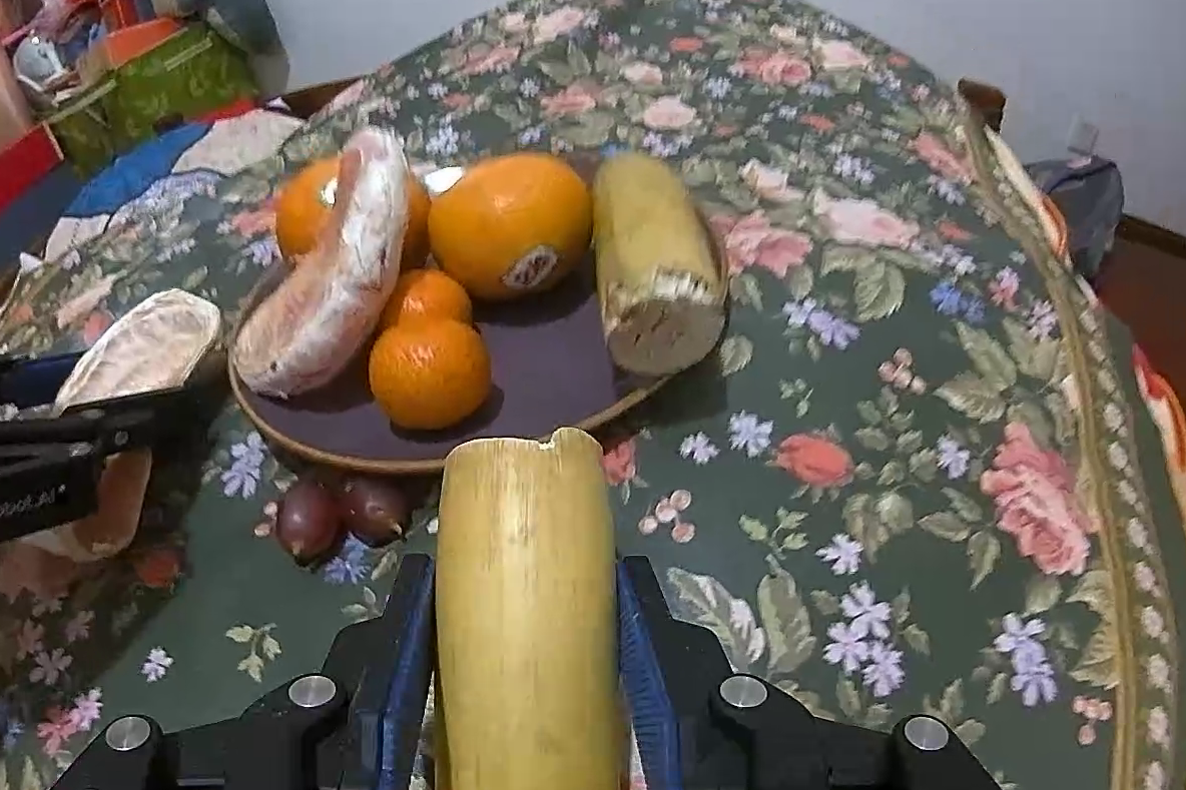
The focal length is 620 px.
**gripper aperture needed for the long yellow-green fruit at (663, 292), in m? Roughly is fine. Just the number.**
0.03

